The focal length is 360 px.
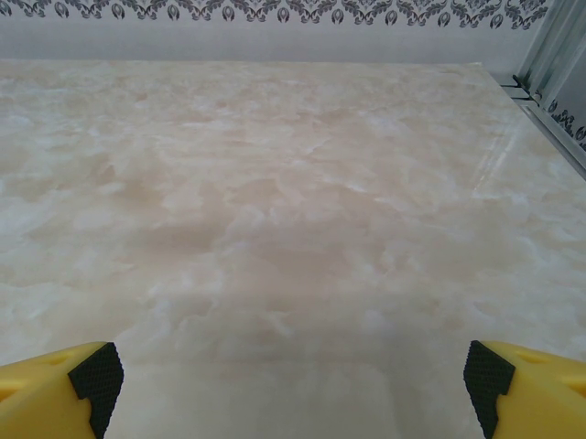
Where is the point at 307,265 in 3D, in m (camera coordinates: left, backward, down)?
(-0.008, -0.216, 0.025)

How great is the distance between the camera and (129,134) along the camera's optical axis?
30.2 cm

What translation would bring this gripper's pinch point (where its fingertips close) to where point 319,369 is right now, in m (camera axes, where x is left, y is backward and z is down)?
(-0.012, -0.080, 0.036)

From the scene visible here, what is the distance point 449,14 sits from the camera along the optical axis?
39.6cm

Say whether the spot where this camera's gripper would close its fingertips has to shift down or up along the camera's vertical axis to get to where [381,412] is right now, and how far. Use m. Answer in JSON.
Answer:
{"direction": "down", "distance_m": 0.050}

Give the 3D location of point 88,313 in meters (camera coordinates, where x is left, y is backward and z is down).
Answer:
(0.109, -0.190, 0.048)

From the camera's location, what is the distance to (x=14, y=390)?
6.9 centimetres

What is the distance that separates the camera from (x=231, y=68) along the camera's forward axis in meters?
0.394

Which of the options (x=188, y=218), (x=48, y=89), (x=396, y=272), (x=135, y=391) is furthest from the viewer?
(x=48, y=89)

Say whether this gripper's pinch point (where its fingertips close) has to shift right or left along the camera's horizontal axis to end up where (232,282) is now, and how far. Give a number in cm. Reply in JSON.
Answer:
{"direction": "left", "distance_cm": 3.6}

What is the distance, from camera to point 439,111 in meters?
0.348

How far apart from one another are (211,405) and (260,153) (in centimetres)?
19.0

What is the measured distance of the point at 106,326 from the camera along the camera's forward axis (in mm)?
185

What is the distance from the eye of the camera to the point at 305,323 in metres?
0.190

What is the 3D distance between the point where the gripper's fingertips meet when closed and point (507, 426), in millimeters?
49

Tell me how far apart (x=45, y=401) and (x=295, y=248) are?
16.6 centimetres

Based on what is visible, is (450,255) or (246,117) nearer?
(450,255)

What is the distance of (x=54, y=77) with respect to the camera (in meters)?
0.368

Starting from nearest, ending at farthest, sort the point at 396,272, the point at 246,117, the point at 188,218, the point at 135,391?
the point at 135,391, the point at 396,272, the point at 188,218, the point at 246,117

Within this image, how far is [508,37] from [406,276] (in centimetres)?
37.0

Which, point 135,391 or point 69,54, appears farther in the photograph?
point 69,54

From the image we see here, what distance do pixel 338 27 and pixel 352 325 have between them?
34.7 cm

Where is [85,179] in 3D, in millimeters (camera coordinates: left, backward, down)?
(152, -262, -32)

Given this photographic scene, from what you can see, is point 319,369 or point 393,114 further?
point 393,114

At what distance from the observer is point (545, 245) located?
233 mm

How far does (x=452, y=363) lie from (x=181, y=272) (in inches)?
6.05

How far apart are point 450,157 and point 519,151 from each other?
0.213ft
